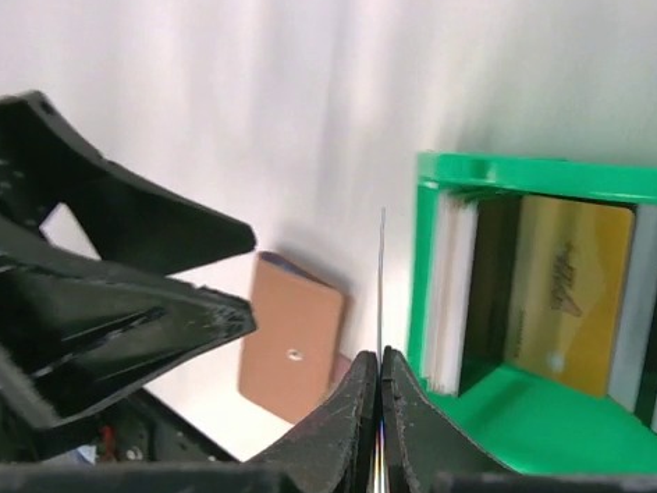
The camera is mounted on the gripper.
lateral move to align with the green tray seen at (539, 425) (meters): 0.064 to the right
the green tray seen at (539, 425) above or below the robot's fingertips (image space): below
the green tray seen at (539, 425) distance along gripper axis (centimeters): 2.2
